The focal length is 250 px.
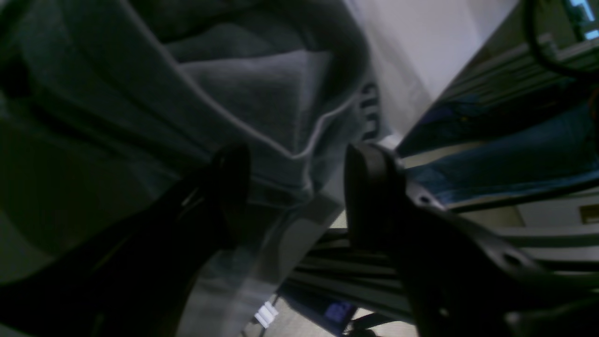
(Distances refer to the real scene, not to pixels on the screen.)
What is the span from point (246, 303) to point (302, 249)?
0.175 ft

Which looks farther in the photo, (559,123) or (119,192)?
(559,123)

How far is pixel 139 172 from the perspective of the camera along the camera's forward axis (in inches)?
5.04

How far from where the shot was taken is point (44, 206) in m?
0.12

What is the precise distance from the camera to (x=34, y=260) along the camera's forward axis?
0.374 ft

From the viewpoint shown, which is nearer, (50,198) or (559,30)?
(50,198)

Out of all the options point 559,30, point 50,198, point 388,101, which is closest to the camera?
point 50,198

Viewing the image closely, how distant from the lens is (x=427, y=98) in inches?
13.12

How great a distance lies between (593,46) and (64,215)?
37.51 inches

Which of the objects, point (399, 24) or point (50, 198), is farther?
point (399, 24)

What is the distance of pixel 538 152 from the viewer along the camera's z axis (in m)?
0.70

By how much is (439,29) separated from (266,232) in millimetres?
408

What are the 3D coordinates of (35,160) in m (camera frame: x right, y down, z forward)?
(-0.127, -0.005, 0.118)

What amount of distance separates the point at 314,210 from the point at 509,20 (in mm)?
796

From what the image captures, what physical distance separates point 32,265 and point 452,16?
57.2 cm

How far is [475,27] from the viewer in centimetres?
47.7

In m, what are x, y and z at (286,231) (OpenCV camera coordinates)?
(-0.014, 0.045, 0.189)

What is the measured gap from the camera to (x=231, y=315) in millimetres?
161

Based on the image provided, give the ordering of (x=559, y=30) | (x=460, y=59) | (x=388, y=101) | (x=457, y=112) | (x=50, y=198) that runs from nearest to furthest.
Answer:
(x=50, y=198)
(x=388, y=101)
(x=460, y=59)
(x=559, y=30)
(x=457, y=112)

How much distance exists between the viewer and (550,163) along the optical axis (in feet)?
2.27

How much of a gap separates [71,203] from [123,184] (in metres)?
0.03

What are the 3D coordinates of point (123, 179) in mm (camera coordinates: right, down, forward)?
(-90, 4, 126)

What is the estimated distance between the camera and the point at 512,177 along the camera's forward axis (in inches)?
30.26
